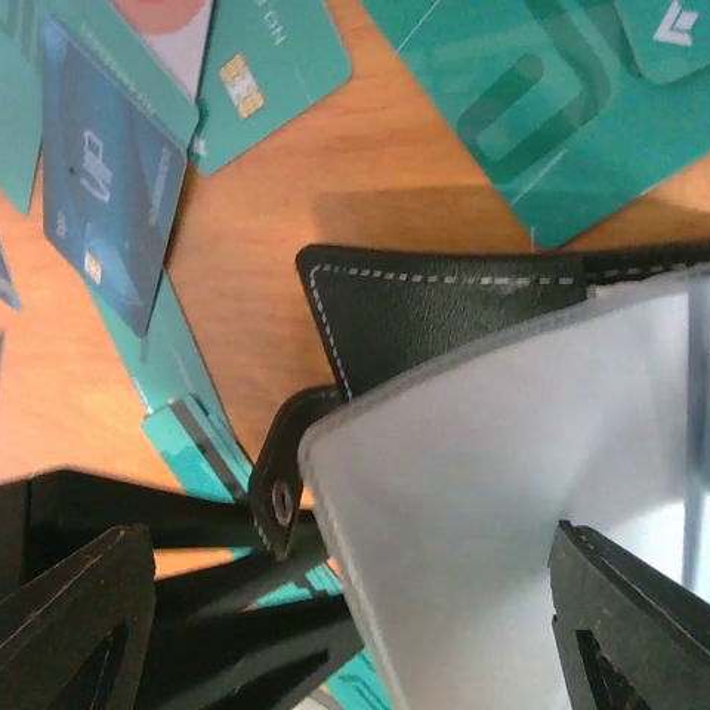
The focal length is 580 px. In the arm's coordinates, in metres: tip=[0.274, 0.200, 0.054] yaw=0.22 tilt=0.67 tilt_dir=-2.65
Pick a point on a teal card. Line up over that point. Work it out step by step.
Teal card: pixel (278, 58)
Where the gripper would land: (481, 411)
Offset right in the picture ≈ -0.049 m
Offset up in the picture ≈ 0.064 m
Picture right, in the arm's axes = (cos(yaw), sin(yaw)) = (cos(0.22), sin(0.22)) = (0.976, 0.218)
Picture up, in the arm's axes = (-sin(yaw), cos(yaw)) = (-0.218, 0.976)
Move = offset right × picture right + offset up × picture up = -0.049 × (0.976, 0.218) + 0.064 × (-0.218, 0.976) = (-0.062, 0.052) m
Target = tip + move = (0.274, 0.200) + (-0.062, 0.052) = (0.212, 0.252) m
Distance to move = √((-0.062)² + 0.052²) = 0.081 m
Lined up to begin with (within 0.02 m)? 0.081 ≥ 0.02, so no
